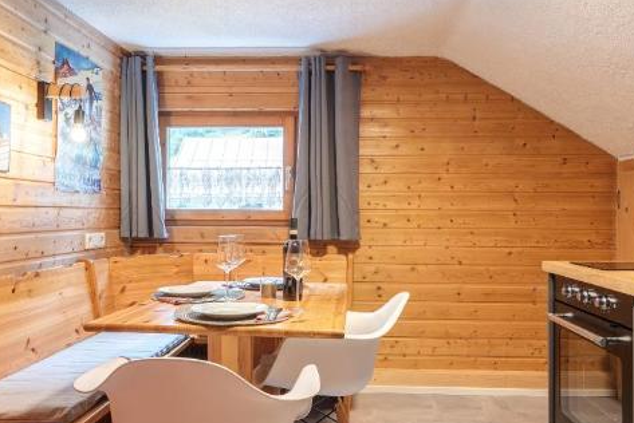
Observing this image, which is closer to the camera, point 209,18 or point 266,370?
point 266,370

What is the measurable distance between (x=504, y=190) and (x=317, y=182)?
4.22 feet

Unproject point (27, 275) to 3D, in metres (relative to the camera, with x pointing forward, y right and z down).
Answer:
(2.49, -1.28, 0.28)

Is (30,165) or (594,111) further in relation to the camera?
(594,111)

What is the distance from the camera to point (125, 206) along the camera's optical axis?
149 inches

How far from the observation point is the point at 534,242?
154 inches

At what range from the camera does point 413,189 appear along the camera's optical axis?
3942 millimetres

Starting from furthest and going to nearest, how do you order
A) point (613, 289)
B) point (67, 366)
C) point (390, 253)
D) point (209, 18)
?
1. point (390, 253)
2. point (209, 18)
3. point (67, 366)
4. point (613, 289)

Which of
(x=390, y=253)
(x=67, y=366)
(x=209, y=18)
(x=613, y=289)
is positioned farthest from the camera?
(x=390, y=253)

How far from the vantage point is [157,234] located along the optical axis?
3.79 metres

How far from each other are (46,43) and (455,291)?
114 inches

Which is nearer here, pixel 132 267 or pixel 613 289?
pixel 613 289

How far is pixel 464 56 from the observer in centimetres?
370

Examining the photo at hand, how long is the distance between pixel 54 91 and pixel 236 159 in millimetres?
1418

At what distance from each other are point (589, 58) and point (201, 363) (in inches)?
93.4

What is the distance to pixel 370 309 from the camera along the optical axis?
3.93 meters

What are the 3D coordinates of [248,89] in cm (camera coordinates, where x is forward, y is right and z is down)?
(397, -48, -85)

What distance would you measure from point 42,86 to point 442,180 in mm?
2525

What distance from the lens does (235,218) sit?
3.98 metres

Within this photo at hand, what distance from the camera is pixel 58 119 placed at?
2.91m

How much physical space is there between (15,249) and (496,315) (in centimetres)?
296

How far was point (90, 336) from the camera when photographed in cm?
294

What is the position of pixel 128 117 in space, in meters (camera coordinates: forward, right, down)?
(3.79, -1.26, -0.63)
